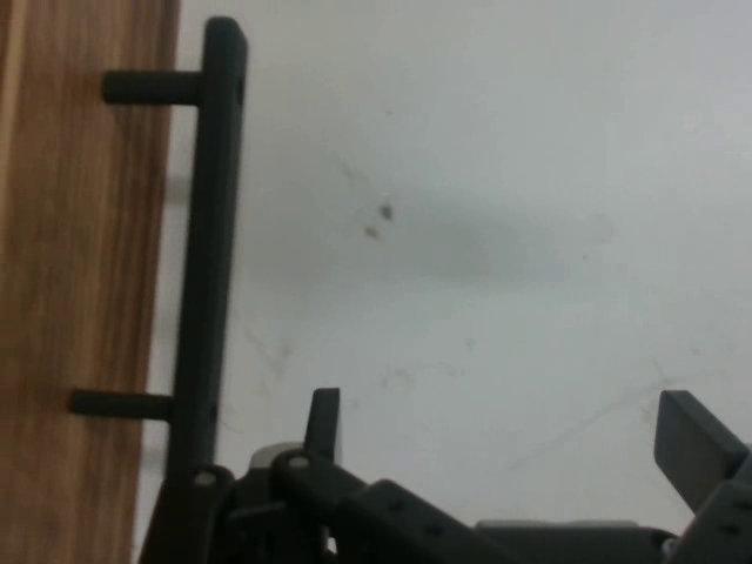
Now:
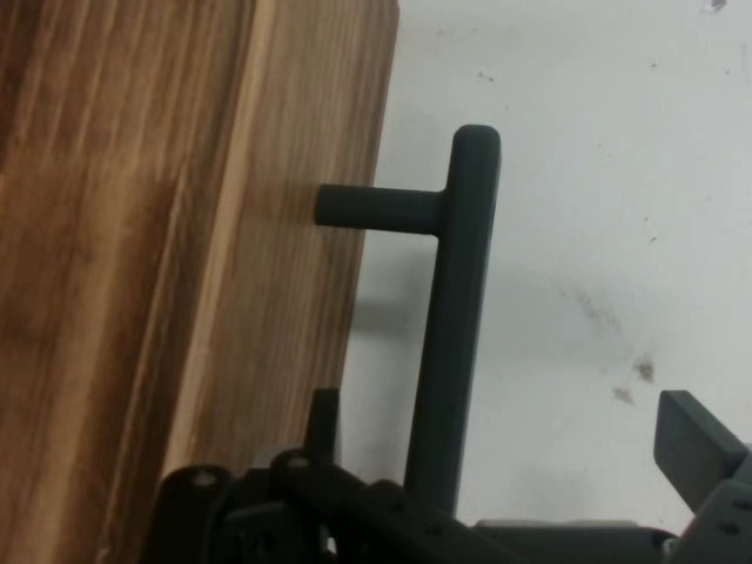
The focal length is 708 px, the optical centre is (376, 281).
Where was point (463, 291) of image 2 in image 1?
[216, 145]
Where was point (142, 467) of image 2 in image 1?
out of view
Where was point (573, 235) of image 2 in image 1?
[333, 113]
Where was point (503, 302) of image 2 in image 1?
[282, 169]
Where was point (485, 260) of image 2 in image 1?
[234, 121]
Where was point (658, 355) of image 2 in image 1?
[396, 201]
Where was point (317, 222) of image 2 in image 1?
[106, 100]
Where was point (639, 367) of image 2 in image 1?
[382, 209]
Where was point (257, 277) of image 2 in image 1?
[45, 135]
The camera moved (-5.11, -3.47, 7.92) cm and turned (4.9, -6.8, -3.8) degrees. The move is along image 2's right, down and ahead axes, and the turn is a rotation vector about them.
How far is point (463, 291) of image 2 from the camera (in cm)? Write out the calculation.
Same point in image 1: (216, 145)
Lens distortion: small
Corrected for the turn = (216, 145) rotated by (-4.9, 6.8, 3.8) degrees = (311, 202)
Parallax in x = 311 − 463 = -152 px
Pixels from centre = 311 − 376 = -65 px
Depth = (focal length × move right − pixels from centre × move ahead) ÷ parallax = (708 × (-5.11) − (-65) × 7.92) ÷ (-152) = (-3617.88 − (-514.8)) ÷ (-152) = -3103.08 ÷ (-152) = 20.4 cm
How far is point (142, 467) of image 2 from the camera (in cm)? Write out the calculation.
Same point in image 1: out of view, so can't triangulate
Depth ≈ 15.3 cm
